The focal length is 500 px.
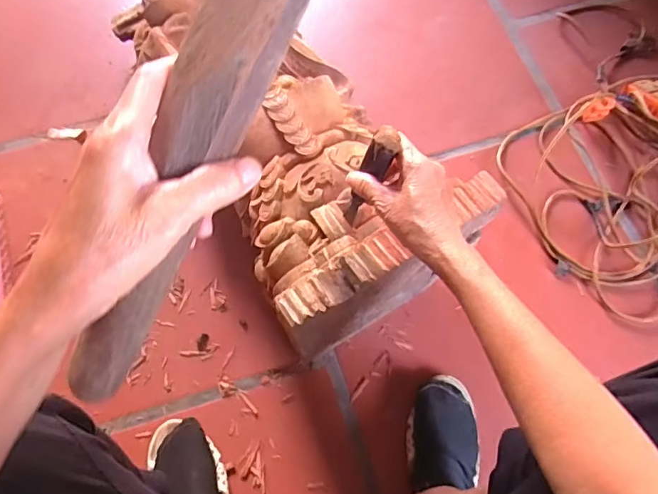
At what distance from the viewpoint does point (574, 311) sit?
2.453 ft

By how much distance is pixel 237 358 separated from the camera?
719mm

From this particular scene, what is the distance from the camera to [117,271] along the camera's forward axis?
231mm

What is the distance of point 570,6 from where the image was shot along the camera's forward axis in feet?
3.085

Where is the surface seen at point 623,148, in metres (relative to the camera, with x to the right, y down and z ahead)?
(0.485, -0.162, 0.825)

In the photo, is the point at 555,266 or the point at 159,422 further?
the point at 555,266

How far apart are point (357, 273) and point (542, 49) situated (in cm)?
65.2

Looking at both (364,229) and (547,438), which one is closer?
(547,438)

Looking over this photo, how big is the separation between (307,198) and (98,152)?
370mm

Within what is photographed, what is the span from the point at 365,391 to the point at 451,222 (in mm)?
368

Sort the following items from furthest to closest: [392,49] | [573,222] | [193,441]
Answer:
[392,49]
[573,222]
[193,441]

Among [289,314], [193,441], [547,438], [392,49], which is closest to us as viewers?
[547,438]

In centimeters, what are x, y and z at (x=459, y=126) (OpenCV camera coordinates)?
(23.2, -21.4, 88.5)

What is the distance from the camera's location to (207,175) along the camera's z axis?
0.251 meters

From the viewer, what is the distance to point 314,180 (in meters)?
0.593

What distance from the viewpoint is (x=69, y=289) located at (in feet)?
0.730

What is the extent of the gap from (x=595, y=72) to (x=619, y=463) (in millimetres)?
788

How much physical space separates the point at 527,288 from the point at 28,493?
67.6 centimetres

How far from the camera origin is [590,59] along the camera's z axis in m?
0.890

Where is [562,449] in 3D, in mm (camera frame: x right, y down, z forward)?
(146, 127, 312)

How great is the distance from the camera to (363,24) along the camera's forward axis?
0.934 m

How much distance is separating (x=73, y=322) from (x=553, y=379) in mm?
291

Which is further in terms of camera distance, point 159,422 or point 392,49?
point 392,49
